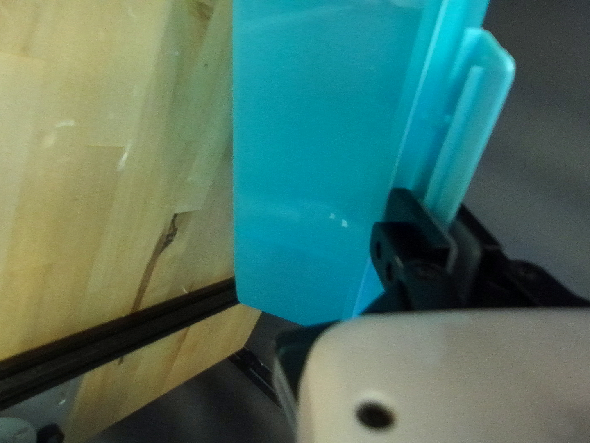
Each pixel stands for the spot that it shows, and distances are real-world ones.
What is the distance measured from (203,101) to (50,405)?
24.0 cm

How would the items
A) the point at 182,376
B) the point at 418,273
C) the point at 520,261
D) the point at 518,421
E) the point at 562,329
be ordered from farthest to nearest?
1. the point at 182,376
2. the point at 520,261
3. the point at 418,273
4. the point at 562,329
5. the point at 518,421

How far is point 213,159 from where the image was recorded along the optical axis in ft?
1.001

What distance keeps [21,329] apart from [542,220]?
0.563 metres

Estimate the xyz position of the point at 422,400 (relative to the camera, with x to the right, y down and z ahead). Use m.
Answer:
(0.021, 0.029, 0.073)

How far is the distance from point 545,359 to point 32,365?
27.7cm

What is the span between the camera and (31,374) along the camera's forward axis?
0.804 feet

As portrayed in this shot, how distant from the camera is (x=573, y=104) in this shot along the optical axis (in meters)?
0.526

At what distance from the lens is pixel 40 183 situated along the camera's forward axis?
0.201 metres

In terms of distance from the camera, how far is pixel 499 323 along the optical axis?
0.092m

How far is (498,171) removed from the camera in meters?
0.567

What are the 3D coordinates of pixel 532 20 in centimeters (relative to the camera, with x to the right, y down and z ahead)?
(27.5, -23.4, 52.9)

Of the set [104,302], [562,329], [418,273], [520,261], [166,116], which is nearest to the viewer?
[562,329]

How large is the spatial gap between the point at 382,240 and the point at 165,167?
0.181 meters

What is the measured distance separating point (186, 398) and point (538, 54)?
0.698 meters

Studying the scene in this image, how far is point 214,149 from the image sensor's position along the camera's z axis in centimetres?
29.9

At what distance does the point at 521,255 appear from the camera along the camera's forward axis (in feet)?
0.445

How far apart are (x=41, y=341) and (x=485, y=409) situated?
27.6cm

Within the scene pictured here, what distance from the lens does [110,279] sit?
11.21 inches

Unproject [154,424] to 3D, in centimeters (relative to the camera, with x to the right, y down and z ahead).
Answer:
(-22.6, 32.7, 67.7)

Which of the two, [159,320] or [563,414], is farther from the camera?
[159,320]

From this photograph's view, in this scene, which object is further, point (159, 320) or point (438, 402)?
point (159, 320)

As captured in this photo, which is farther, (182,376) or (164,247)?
(182,376)
